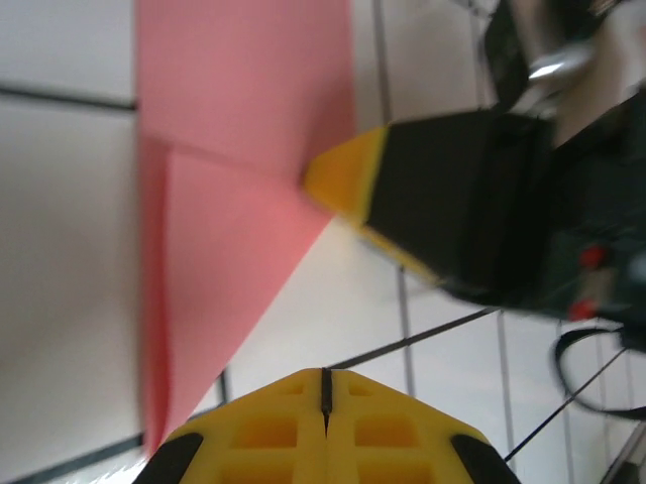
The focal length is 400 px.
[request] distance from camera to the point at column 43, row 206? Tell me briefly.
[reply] In camera coordinates, the point at column 43, row 206 has a depth of 11 centimeters.
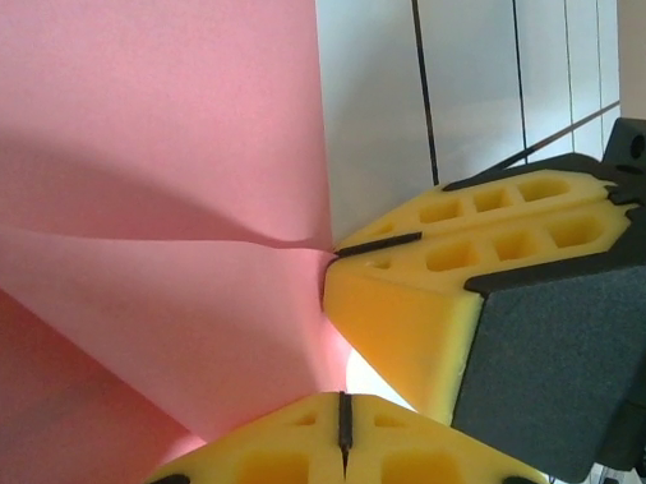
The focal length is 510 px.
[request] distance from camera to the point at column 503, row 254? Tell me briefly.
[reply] In camera coordinates, the point at column 503, row 254 has a depth of 10 centimeters.
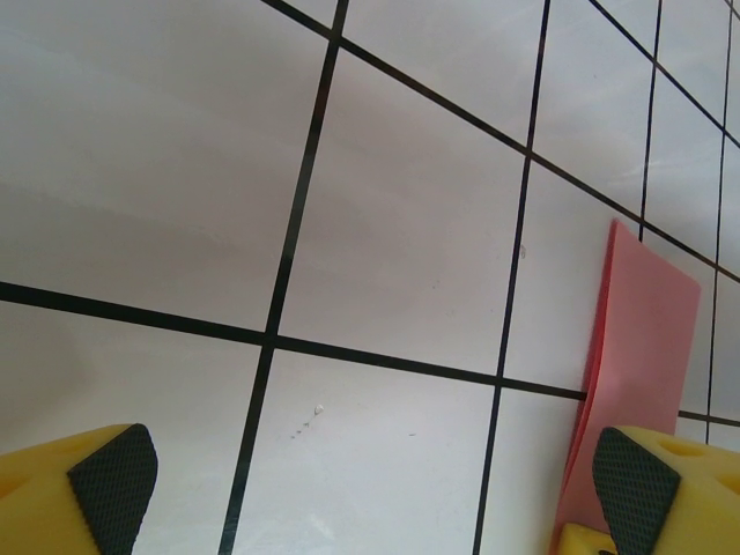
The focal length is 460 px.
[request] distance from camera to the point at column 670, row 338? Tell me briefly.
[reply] In camera coordinates, the point at column 670, row 338 has a depth of 27 centimeters.
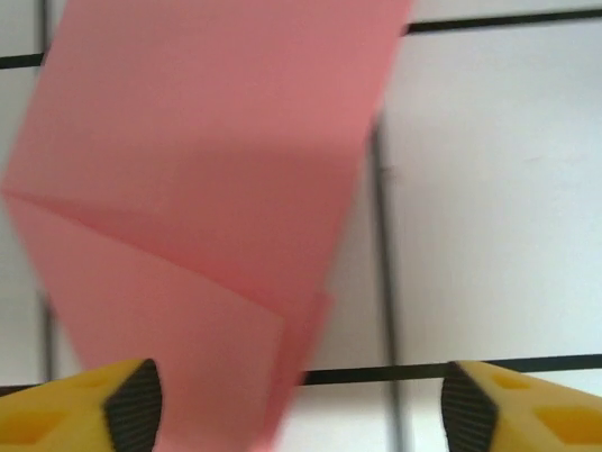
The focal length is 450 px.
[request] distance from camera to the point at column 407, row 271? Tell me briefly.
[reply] In camera coordinates, the point at column 407, row 271 has a depth of 13 centimeters.
